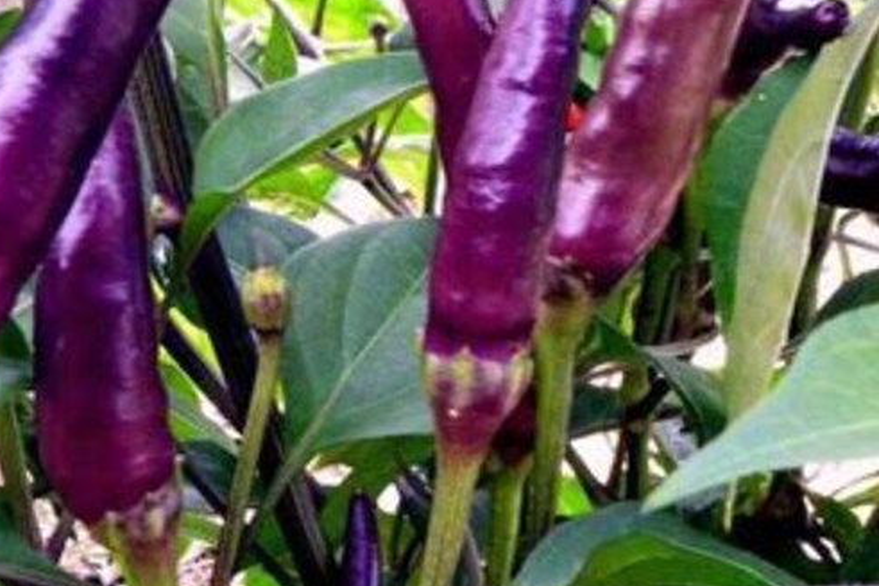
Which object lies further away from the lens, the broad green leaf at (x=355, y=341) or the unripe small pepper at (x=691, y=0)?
Farther: the broad green leaf
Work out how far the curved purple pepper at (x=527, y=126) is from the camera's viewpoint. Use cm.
Maybe 32.0 cm.
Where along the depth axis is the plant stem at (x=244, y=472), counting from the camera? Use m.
0.353 m from the camera.
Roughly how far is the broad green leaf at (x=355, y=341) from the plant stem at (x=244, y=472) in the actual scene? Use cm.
It comes to 5.3 cm.
